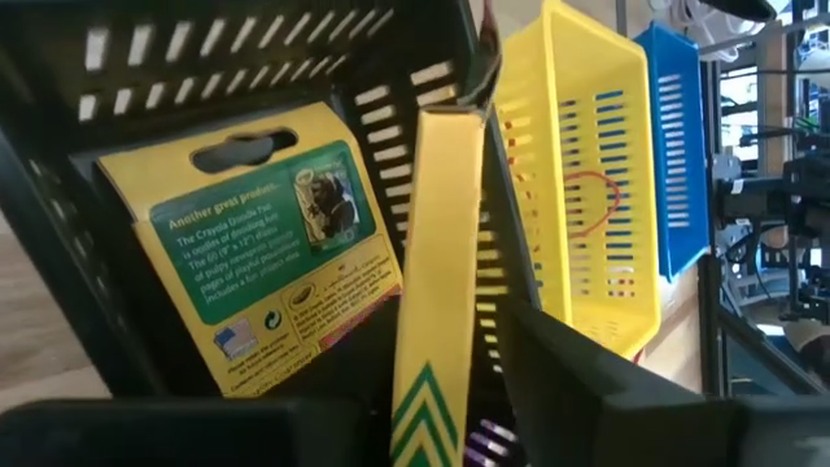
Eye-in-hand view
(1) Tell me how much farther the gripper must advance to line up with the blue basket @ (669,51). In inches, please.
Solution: about 8.9 inches
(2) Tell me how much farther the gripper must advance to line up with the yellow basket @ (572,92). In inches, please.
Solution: about 6.2 inches
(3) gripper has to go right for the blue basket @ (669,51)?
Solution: yes
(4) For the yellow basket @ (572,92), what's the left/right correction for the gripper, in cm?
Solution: 7.8 centimetres to the right
